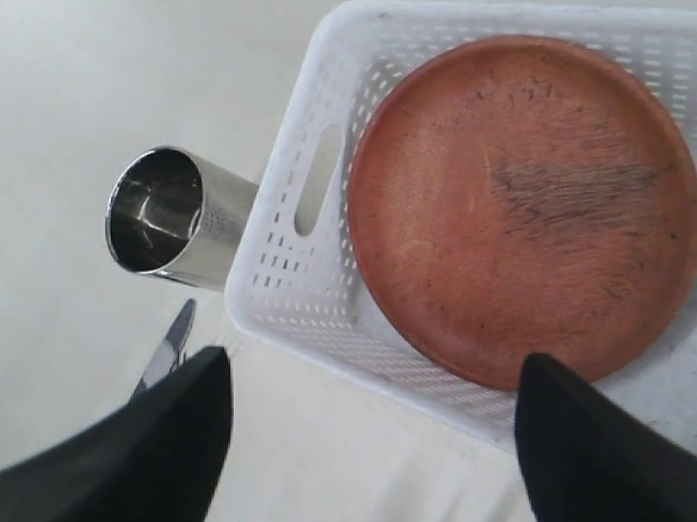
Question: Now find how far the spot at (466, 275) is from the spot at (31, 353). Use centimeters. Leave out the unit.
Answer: 33.8

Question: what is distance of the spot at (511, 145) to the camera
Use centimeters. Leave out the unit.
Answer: 24.2

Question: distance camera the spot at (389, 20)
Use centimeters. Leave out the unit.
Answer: 24.4

